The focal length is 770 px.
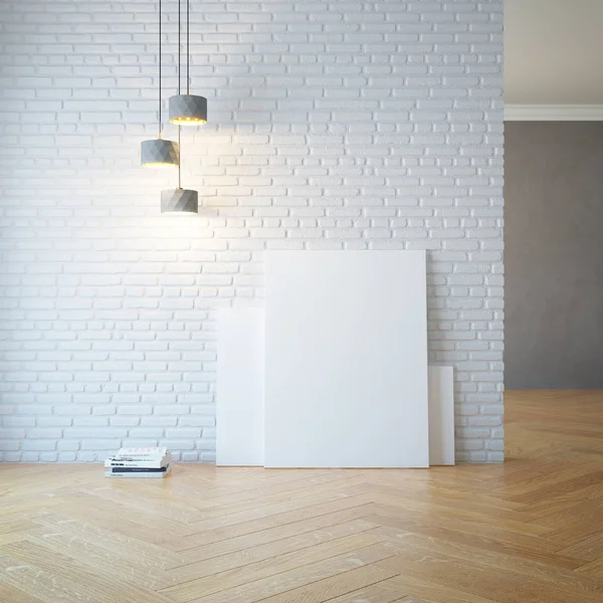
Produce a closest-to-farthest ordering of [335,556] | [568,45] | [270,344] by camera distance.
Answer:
[335,556], [270,344], [568,45]

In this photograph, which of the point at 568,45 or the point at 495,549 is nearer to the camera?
the point at 495,549

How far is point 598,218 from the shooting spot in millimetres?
8320

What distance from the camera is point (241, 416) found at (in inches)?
174

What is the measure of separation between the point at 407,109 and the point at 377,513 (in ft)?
7.72

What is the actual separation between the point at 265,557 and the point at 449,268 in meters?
2.25

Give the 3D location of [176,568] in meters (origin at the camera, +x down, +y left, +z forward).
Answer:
(0.93, 0.44, 2.69)

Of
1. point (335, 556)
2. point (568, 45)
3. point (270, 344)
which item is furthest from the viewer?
point (568, 45)

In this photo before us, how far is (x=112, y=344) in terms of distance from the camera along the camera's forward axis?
450 centimetres

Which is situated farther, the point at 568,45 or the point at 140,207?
the point at 568,45

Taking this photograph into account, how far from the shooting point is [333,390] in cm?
434

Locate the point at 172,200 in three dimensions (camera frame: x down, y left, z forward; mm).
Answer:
(-555, 710, 4254)

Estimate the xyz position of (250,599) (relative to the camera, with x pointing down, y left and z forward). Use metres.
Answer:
(0.93, 0.16, 2.41)

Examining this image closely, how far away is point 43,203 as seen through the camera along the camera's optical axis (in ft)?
14.9

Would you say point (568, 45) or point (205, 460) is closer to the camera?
point (205, 460)

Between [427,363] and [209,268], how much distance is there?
1373 mm

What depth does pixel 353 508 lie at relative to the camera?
11.5ft

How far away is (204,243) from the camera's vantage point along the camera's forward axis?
14.8ft

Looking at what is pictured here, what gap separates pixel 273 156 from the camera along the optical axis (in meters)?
4.51

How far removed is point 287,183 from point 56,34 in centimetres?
161

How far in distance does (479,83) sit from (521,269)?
4081mm

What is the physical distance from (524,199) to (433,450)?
182 inches

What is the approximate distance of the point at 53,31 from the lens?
453 cm
